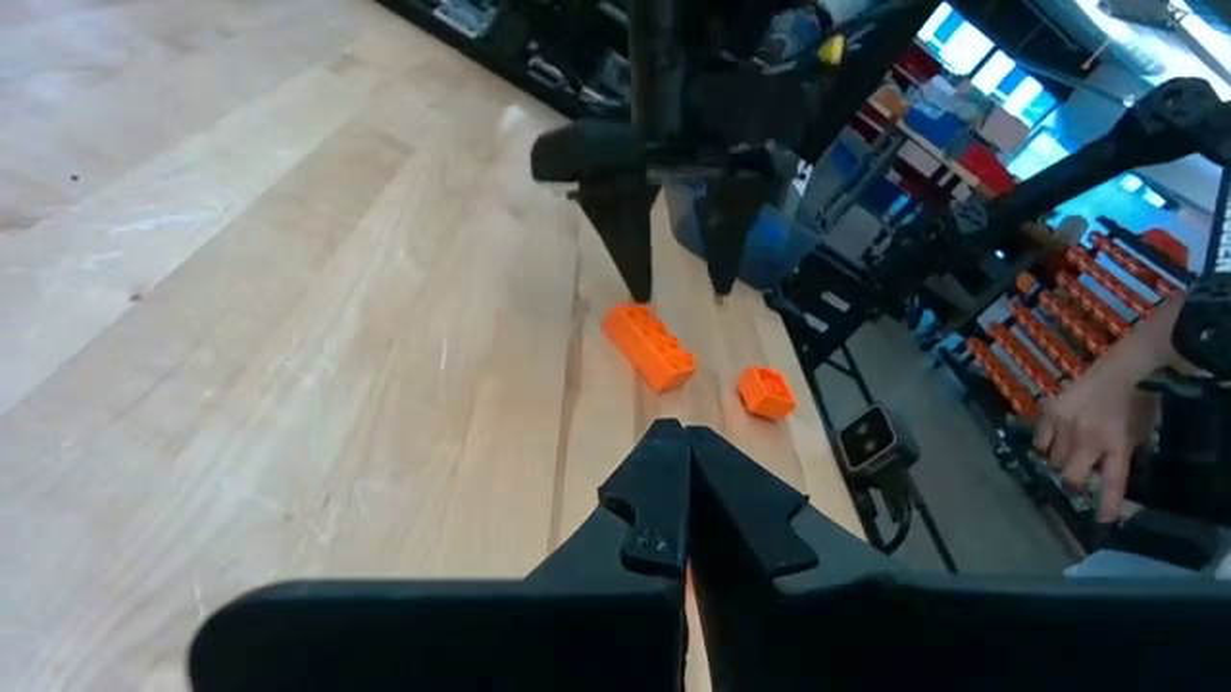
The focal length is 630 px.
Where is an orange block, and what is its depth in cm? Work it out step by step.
Position in the image: (664, 364)
Edge pixels: (613, 307), (683, 384)
Size in the image = sqrt((683 - 613)^2 + (384 - 307)^2) = 104 px
True size ≈ 7.1 cm
Depth = focal length * true size / size in the image = 630 * 7.1 / 104 = 43.0 cm
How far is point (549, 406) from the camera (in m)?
0.34
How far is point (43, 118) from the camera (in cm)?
28.8
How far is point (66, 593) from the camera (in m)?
0.17
